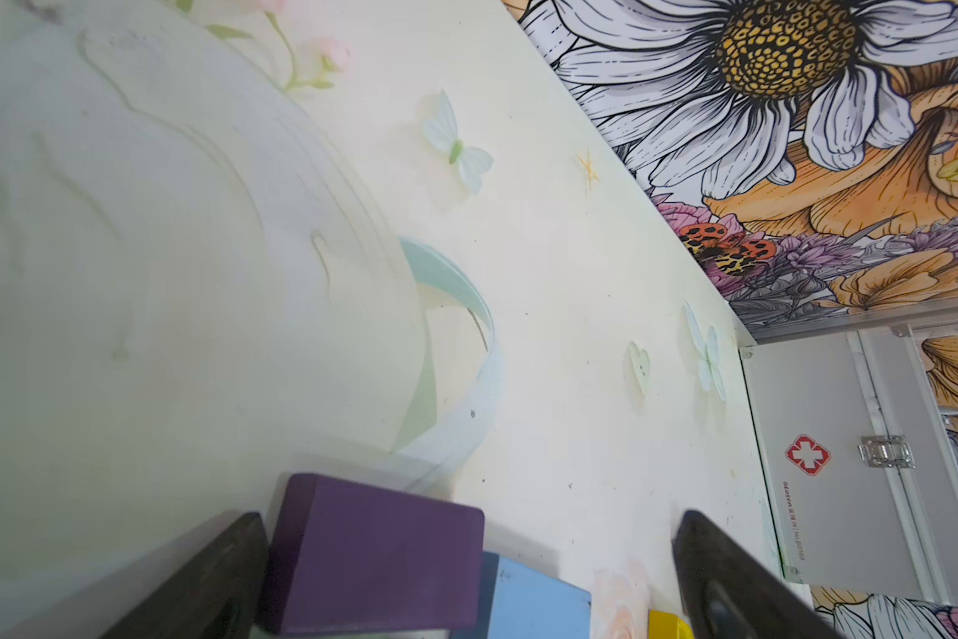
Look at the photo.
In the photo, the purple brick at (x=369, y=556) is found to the left of the gripper.
